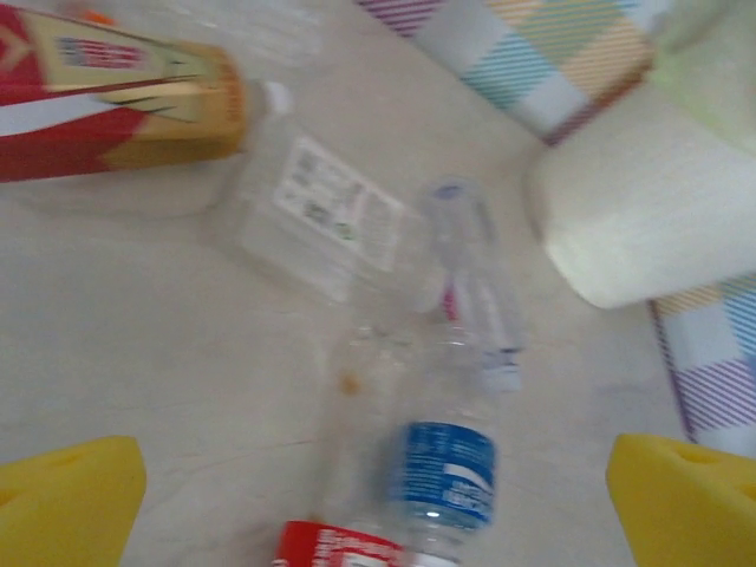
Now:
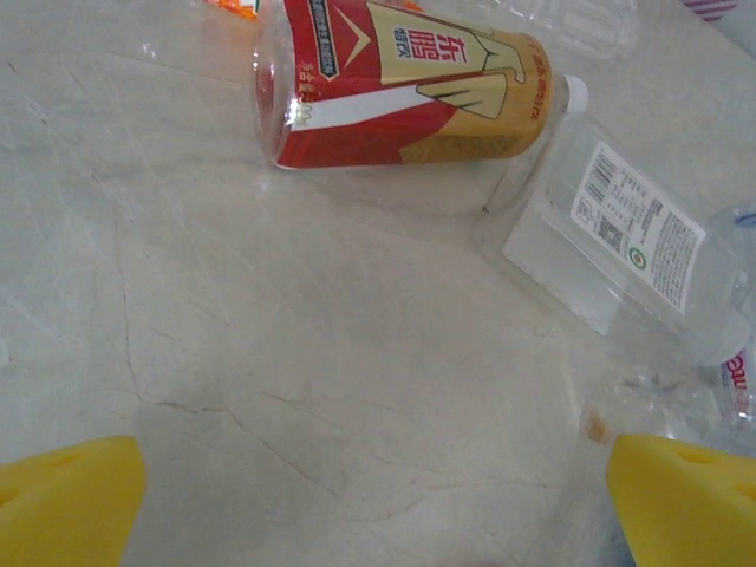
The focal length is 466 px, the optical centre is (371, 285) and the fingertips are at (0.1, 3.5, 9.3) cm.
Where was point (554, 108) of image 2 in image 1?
[254, 110]
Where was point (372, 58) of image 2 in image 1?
[30, 67]
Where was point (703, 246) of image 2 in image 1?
[400, 215]
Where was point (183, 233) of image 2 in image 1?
out of view
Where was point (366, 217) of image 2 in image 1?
[82, 228]
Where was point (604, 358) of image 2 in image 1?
[344, 322]
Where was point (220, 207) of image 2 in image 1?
out of view
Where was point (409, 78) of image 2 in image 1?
[79, 86]
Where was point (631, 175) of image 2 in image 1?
[333, 164]
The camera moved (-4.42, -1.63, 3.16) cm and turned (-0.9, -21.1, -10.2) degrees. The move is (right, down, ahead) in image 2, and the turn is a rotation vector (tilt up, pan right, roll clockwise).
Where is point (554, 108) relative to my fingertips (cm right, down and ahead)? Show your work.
Same point in image 1: (254, 110)
Lens distortion: small
Corrected for the turn = (254, 110) rotated by (0.9, 21.1, 10.2) degrees = (461, 101)
Disparity in x = 461 - 554 = -93 px
Pixels from centre = 461 - 371 = 90 px
Depth = (focal length · move right - pixels from centre · move ahead) / disparity = (466 · (-4.42) - 90 · 3.16) / (-93) = (-2059.72 - 284.4) / (-93) = -2344.12 / (-93) = 25.2 cm
Right of the camera ≈ 10.0 cm
Down from the camera ≈ -9.7 cm
From the fingertips = (right, down, depth) - fingertips = (10.0, -9.7, 25.2) - (0.1, 3.5, 9.3) = (9.9, -13.2, 15.9) cm
Between the fingers? no
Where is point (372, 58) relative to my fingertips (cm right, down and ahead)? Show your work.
Same point in image 1: (30, 67)
Lens distortion: small
Corrected for the turn = (30, 67) rotated by (0.9, 21.1, 10.2) degrees = (279, 57)
Disparity in x = 279 - 372 = -93 px
Pixels from centre = 279 - 371 = -92 px
Depth = (focal length · move right - pixels from centre · move ahead) / disparity = (466 · (-4.42) - (-92) · 3.16) / (-93) = (-2059.72 - (-290.72)) / (-93) = -1769 / (-93) = 19.0 cm
Right of the camera = (x - centre x) · depth / focal length = (372 - 371) · 19.0 / 466 = 0.0 cm
Down from the camera = (y - centre y) · depth / focal length = (58 - 285) · 19.0 / 466 = -9.3 cm
From the fingertips = (right, down, depth) - fingertips = (0.0, -9.3, 19.0) - (0.1, 3.5, 9.3) = (-0.1, -12.8, 9.7) cm
Between the fingers? no
